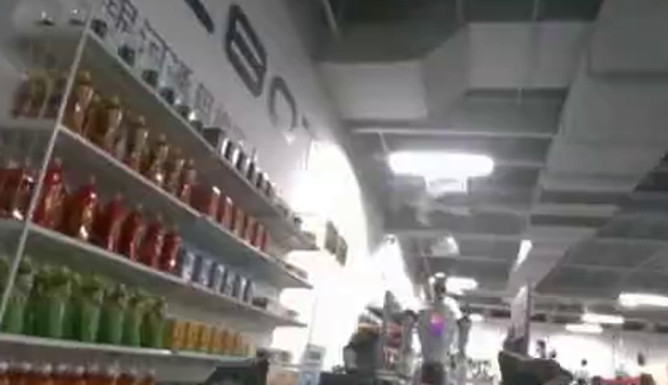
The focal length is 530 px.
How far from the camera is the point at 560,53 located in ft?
16.591

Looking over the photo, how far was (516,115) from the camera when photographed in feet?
19.899

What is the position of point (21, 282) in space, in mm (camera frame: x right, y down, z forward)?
(-955, 277, 1638)

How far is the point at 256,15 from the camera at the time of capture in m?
3.889

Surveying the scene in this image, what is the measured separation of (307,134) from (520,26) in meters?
2.171

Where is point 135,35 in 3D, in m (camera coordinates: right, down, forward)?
(-0.924, -0.727, 2.594)

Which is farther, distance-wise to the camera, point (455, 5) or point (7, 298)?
point (455, 5)

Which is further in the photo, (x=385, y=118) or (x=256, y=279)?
(x=385, y=118)

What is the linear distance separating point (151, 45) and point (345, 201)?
13.639 ft

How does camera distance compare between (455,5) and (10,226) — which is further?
(455,5)

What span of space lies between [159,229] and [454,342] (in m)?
2.580

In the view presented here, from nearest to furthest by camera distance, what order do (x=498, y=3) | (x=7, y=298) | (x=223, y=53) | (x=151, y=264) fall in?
(x=7, y=298) → (x=151, y=264) → (x=223, y=53) → (x=498, y=3)

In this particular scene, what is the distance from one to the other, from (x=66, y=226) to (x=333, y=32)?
11.840 feet

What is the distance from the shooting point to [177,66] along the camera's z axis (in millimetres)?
2928

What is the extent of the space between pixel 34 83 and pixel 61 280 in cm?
66.1

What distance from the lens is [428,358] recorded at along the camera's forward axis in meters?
3.703

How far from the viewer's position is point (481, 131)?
6.136 m

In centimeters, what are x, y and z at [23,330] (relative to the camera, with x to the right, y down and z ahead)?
(-96.6, 42.9, 165.0)

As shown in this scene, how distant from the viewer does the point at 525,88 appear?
592.2 centimetres

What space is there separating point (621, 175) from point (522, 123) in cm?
139.2

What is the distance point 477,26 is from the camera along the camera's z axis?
490.8cm

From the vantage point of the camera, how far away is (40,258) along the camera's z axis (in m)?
1.787

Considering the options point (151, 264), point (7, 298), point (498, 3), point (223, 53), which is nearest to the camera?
point (7, 298)
